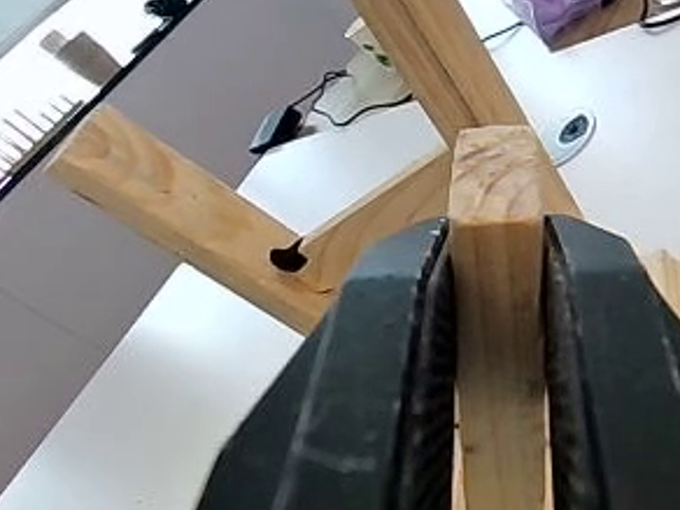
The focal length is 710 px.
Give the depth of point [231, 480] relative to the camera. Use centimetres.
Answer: 6.6 centimetres
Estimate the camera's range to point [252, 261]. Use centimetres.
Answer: 30.4 centimetres
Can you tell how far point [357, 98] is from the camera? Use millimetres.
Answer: 1019 millimetres
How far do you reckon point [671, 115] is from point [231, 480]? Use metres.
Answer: 0.437 metres
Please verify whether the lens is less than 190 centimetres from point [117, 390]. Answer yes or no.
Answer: yes
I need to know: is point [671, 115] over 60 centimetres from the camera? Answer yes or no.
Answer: no
